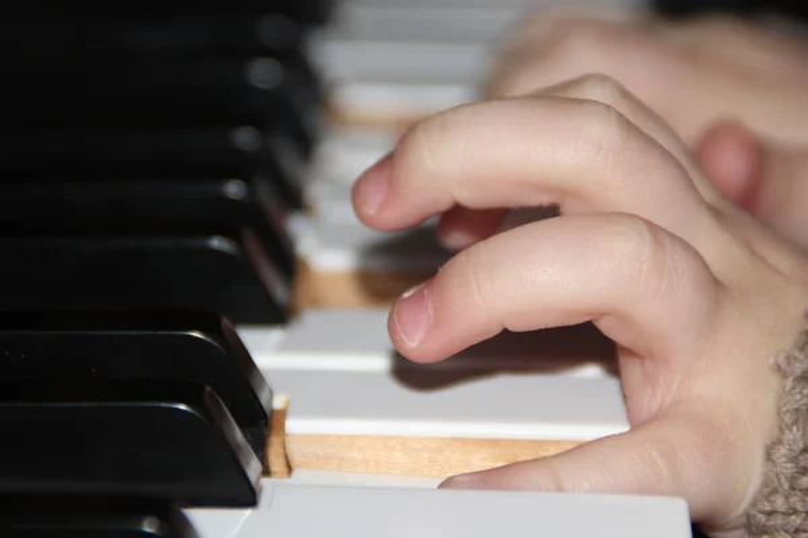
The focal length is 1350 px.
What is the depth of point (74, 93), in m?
0.241
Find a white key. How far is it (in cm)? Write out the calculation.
Position in the image: (395, 401)
Opposite edges: (257, 363), (624, 409)
Apparent size = sqrt((624 - 257)**2 + (409 - 363)**2) = 370 px
Actual size ~ 5.0 cm
Depth = focal length * actual size / apparent size = 1350 * 5.0 / 370 = 18.2 cm
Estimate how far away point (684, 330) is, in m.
0.172
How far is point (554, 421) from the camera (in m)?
0.177
